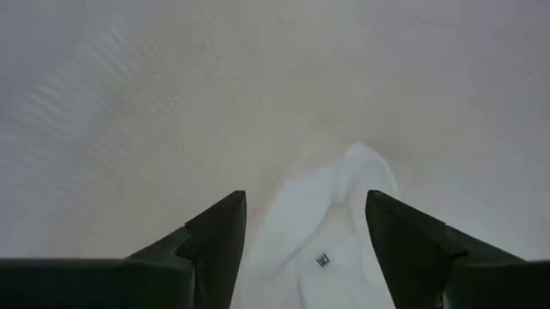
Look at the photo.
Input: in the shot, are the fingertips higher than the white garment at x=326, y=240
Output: yes
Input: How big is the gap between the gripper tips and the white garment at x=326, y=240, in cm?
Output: 12.4 centimeters
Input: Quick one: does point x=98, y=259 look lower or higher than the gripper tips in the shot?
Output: lower
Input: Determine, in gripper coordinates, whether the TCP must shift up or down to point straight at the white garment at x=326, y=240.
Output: down
